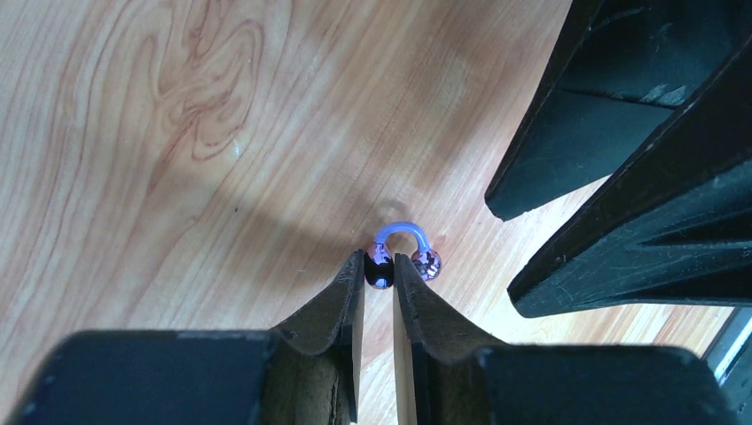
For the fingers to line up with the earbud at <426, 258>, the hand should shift 2 cm to the right.
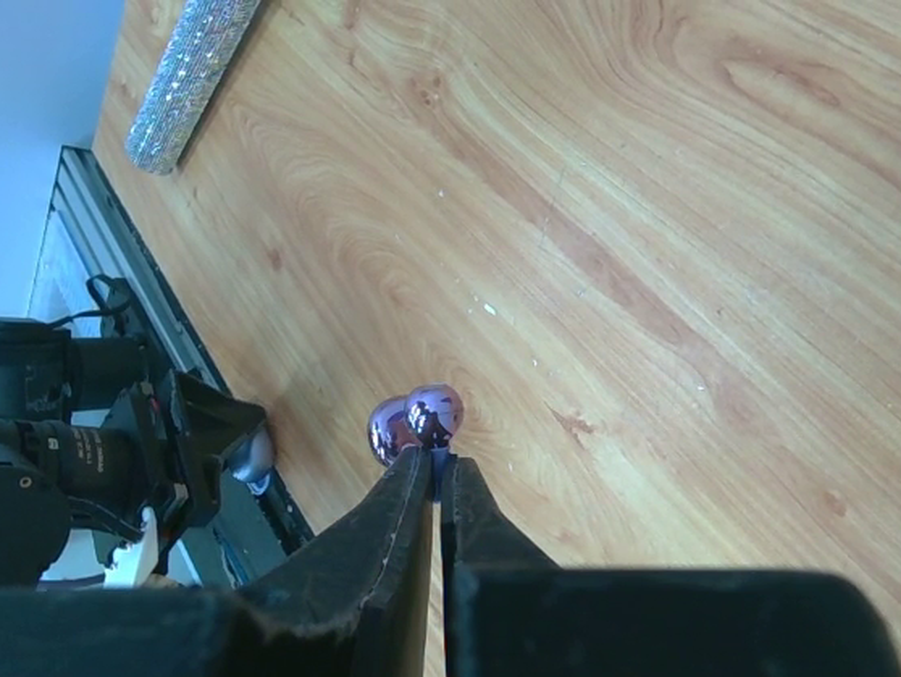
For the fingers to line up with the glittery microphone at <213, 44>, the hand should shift 17 cm to the left.
